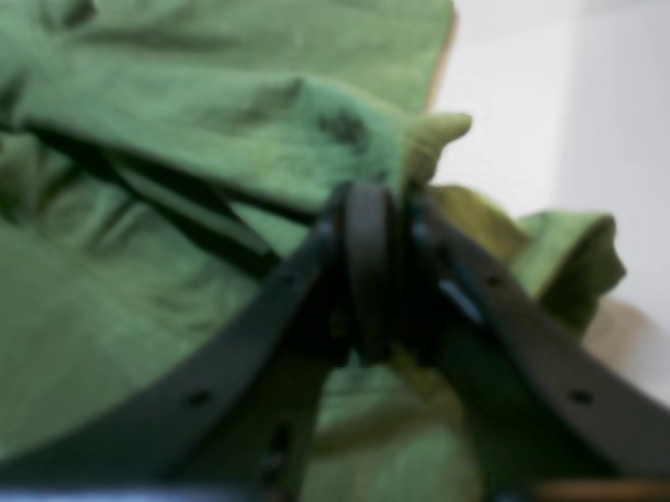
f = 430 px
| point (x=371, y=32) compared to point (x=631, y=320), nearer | point (x=631, y=320) |
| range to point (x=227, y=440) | 0.054 m |
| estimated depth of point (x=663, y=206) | 0.172 m |
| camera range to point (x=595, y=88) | 0.191 m |
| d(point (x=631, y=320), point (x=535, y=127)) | 0.094 m |
